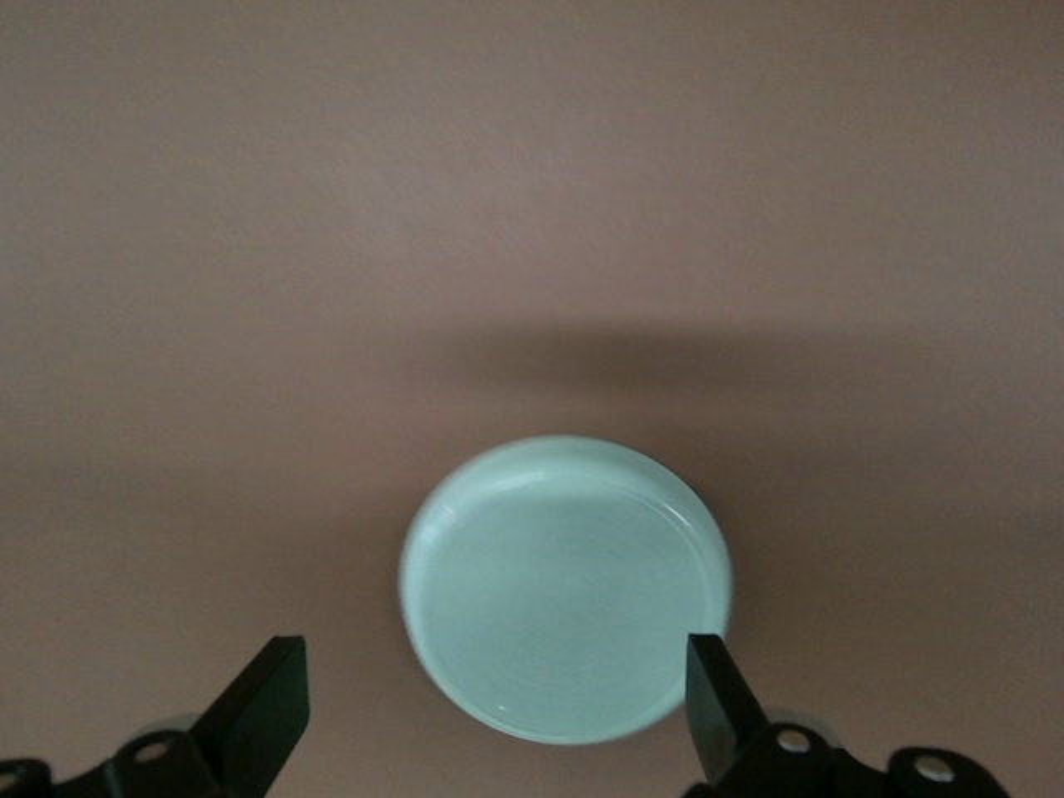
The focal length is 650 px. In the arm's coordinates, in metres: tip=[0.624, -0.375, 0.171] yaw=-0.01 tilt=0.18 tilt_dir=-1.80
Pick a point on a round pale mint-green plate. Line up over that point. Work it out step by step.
Round pale mint-green plate: pixel (562, 566)
Where the gripper would land: (530, 434)
Gap right in the image ≈ 0.017 m
Gap up in the image ≈ -0.069 m
Image right, in the arm's axes = (cos(yaw), sin(yaw)) = (cos(-0.01), sin(-0.01)) = (1.000, -0.010)
Image up, in the arm's axes = (-sin(yaw), cos(yaw)) = (0.010, 1.000)
Move = gap right × image right + gap up × image up = 0.017 × (1.000, -0.010) + (-0.069) × (0.010, 1.000) = (0.016, -0.069) m
Target = tip + move = (0.624, -0.375) + (0.016, -0.069) = (0.640, -0.444) m
Distance to move = √(0.016² + (-0.069)²) = 0.071 m
Lined up to begin with (within 0.02 m)? 0.071 ≥ 0.02, so no
